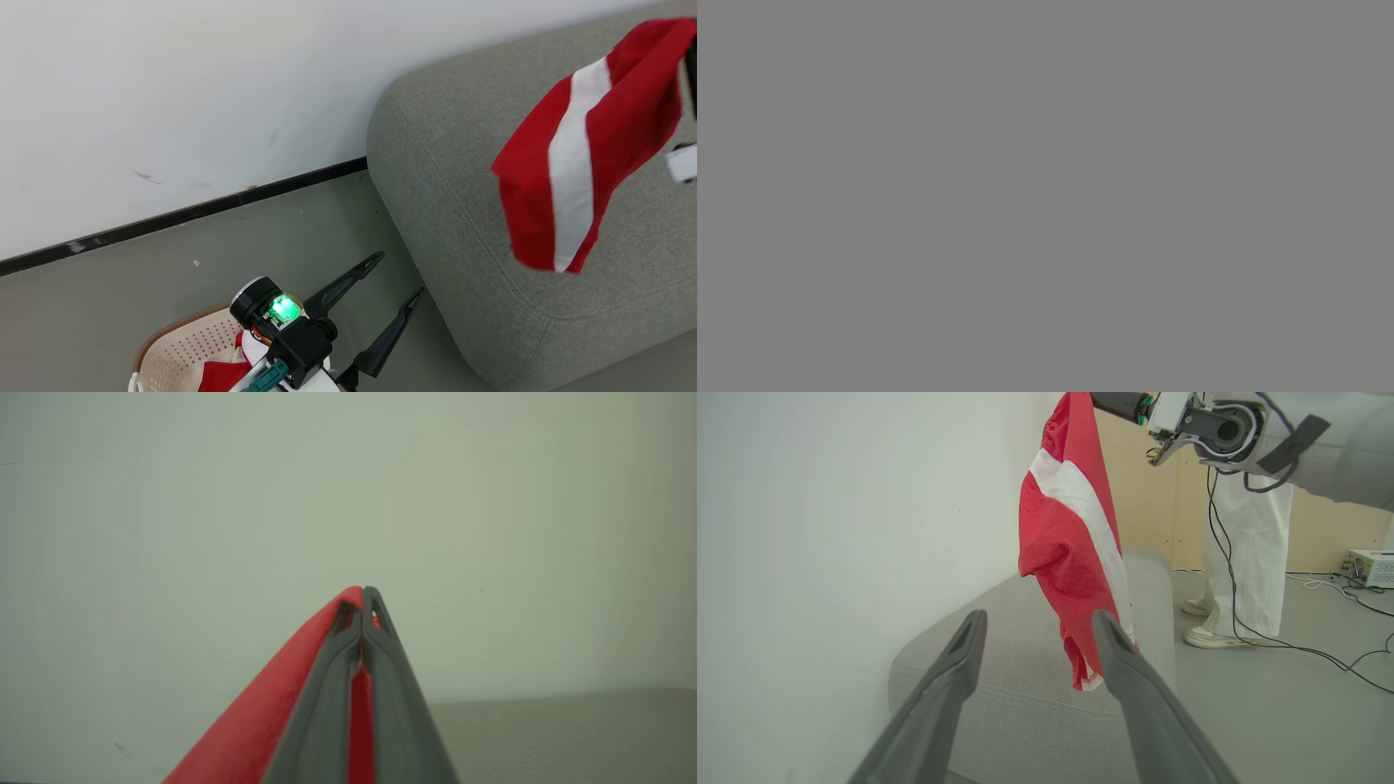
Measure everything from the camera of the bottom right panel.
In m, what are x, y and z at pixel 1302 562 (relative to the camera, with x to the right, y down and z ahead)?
(1.573, -0.103, 1.565)

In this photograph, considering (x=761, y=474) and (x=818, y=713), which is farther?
(x=818, y=713)

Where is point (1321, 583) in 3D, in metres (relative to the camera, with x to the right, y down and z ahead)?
(1.559, 0.022, 1.440)

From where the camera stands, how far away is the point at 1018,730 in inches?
15.62

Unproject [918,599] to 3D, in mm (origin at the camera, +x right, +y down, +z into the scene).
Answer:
(-302, 47, 633)

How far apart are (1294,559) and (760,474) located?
2270mm

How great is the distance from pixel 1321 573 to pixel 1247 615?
4.007ft

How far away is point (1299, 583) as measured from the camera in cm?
147.3

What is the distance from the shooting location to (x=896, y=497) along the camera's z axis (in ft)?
1.816

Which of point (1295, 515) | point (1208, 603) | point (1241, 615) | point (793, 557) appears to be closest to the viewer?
point (793, 557)

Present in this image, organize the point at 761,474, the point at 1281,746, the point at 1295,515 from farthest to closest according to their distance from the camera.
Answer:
1. the point at 1295,515
2. the point at 1281,746
3. the point at 761,474

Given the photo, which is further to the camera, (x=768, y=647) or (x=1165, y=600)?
(x=1165, y=600)

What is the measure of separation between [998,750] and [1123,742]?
198 millimetres

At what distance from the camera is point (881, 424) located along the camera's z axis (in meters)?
0.500

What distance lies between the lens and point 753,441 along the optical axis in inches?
13.56

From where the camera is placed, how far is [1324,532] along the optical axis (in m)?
1.468

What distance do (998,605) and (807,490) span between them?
0.421 m

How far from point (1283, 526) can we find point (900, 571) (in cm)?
102.5

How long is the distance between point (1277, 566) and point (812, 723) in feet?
3.924

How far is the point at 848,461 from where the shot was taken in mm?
462

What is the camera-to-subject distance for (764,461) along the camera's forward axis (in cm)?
35.9

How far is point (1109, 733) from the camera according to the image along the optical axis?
35.5 centimetres

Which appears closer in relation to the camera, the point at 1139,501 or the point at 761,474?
the point at 761,474
